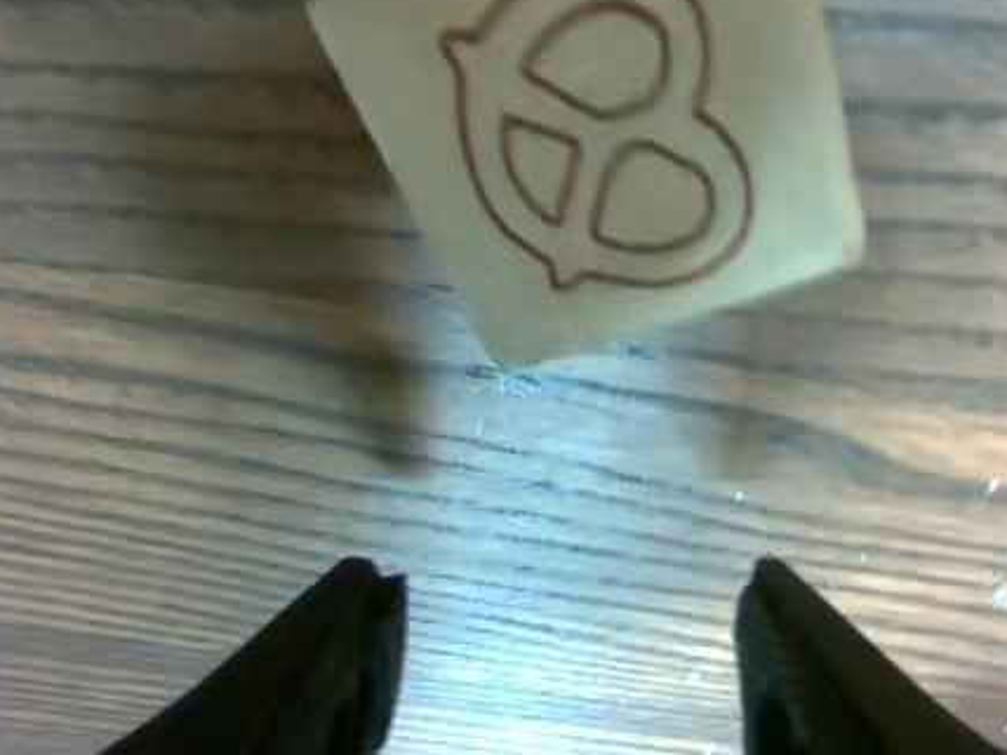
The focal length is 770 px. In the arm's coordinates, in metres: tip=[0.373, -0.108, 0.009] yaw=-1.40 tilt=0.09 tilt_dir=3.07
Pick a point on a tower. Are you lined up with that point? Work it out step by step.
Tower: pixel (589, 123)
Where the gripper would land: (540, 505)
Gap right in the image: about 0.004 m
Gap up in the image: about 0.063 m
Image right, in the arm's axes = (cos(yaw), sin(yaw)) = (cos(-1.40), sin(-1.40)) = (0.170, -0.985)
Image up, in the arm's axes = (-sin(yaw), cos(yaw)) = (0.985, 0.170)
Move = gap right * image right + gap up * image up = 0.004 * (0.170, -0.985) + 0.063 * (0.985, 0.170) = (0.063, 0.007) m
New position = tip + move = (0.373, -0.108) + (0.063, 0.007) = (0.436, -0.101) m
Distance to move = sqrt(0.063^2 + 0.007^2) = 0.063 m
Lined up (within 0.02 m)? 0.063 >= 0.02, so no
